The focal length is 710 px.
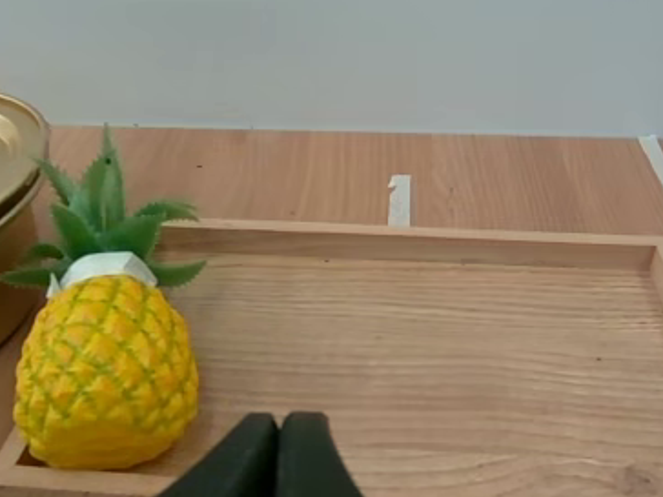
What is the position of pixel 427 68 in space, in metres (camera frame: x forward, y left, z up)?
(0.454, -0.062, 0.116)

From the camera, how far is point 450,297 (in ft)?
1.059

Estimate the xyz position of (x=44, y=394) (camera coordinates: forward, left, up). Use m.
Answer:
(0.220, 0.088, -0.045)

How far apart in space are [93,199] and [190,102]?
0.218m

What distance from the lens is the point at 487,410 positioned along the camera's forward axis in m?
0.269

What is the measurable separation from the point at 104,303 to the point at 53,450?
0.049 m

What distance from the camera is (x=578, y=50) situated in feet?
1.432

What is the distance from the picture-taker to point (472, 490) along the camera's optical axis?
9.46 inches

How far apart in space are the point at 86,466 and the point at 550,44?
359 mm

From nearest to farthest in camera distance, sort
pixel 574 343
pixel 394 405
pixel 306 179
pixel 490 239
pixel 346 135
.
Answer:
pixel 394 405 → pixel 574 343 → pixel 490 239 → pixel 306 179 → pixel 346 135

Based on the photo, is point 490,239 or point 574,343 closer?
point 574,343

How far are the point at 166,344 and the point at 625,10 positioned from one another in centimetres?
34.4

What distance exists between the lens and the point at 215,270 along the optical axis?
1.136 feet

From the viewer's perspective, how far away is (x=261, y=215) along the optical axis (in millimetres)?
402

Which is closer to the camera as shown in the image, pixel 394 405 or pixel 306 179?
pixel 394 405

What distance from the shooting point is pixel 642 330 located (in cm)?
30.1

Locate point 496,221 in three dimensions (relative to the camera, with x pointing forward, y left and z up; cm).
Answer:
(38.9, -9.2, 1.5)

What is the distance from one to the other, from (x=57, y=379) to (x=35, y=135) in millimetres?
143

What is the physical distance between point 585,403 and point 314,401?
0.346ft

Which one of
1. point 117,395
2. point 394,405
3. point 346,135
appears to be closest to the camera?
point 117,395

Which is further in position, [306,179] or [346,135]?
[346,135]

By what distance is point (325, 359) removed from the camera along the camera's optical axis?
29.4cm

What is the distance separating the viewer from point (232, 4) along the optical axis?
444 mm
